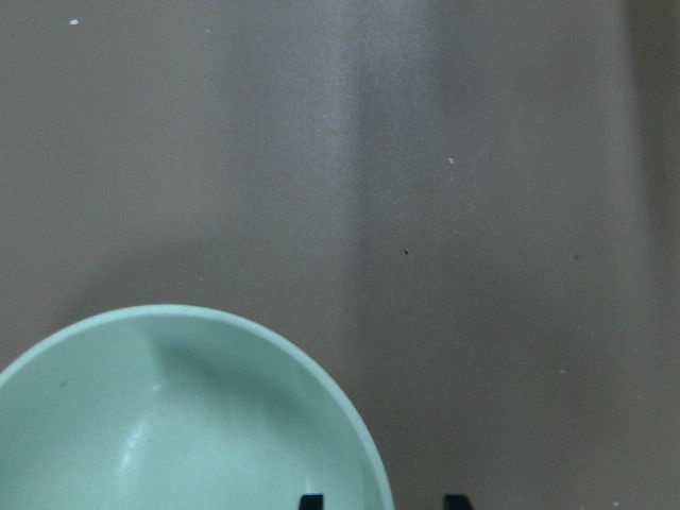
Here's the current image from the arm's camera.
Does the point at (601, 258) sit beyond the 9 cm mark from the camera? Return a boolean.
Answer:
true
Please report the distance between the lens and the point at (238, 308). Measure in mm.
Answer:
205 mm
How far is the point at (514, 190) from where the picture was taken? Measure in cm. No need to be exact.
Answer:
21 cm
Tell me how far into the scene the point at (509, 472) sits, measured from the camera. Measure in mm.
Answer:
192 mm
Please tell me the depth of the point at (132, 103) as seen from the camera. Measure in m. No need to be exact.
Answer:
0.22 m
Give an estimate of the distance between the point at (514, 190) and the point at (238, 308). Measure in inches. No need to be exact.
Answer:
5 in
